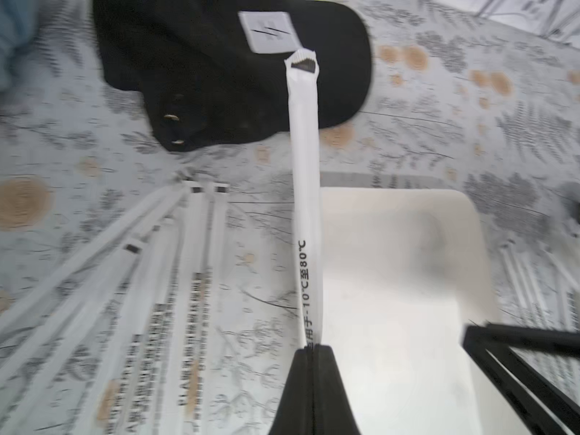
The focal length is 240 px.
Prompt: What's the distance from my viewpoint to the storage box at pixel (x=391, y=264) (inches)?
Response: Somewhere near 9.2 inches.

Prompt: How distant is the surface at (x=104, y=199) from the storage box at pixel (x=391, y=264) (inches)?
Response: Around 10.2 inches.

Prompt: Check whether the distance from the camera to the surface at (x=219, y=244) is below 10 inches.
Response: yes

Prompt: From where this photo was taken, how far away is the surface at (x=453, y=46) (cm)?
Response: Estimated at 33.6 centimeters.

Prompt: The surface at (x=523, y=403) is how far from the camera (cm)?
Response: I'd estimate 12.6 centimeters.

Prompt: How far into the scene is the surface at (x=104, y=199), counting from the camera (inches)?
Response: Its depth is about 8.4 inches.

